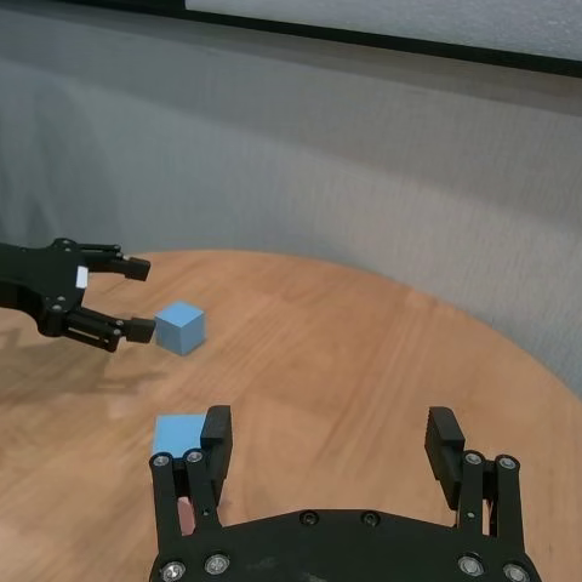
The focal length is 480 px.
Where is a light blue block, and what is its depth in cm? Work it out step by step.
Position in the image: (181, 324)
Opposite edges: (180, 302), (180, 354)
Span in the image = 354 - 302 = 52 px
True span: about 4.6 cm
Distance from the camera = focal length * true span / span in the image = 480 * 4.6 / 52 = 42.5 cm
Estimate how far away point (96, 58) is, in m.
0.775
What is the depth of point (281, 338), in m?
0.441
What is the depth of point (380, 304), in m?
0.508
